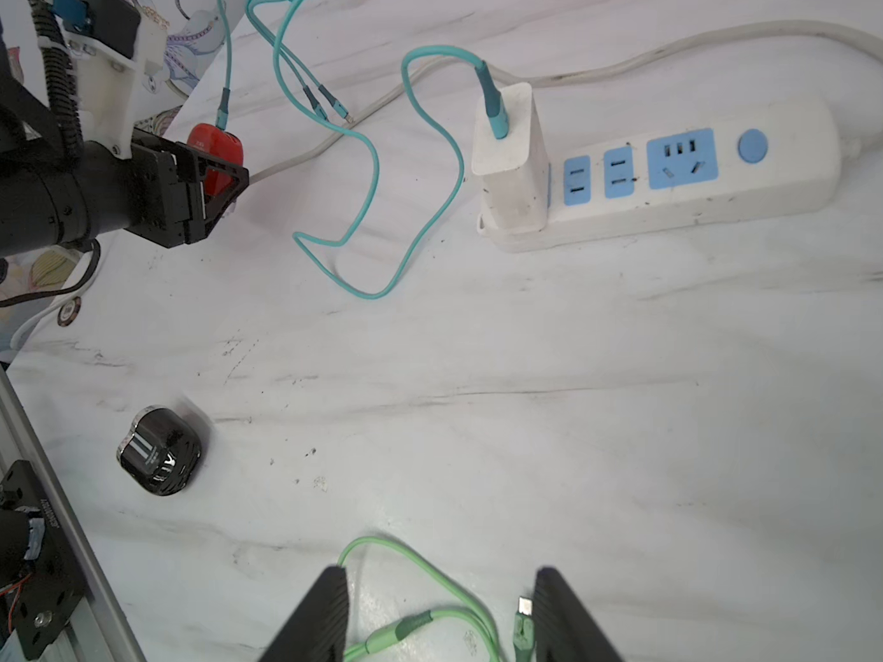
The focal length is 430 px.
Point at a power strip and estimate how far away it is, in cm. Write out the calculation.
Pixel: (748, 165)
Endpoints: (472, 172), (837, 132)
Apparent size = sqrt((837 - 472)^2 + (172 - 132)^2) = 367 px
Physical size: about 18.9 cm
Depth = focal length * physical size / apparent size = 430 * 18.9 / 367 = 22.1 cm
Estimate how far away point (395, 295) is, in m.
0.336
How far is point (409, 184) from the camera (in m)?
0.368
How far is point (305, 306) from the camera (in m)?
0.373
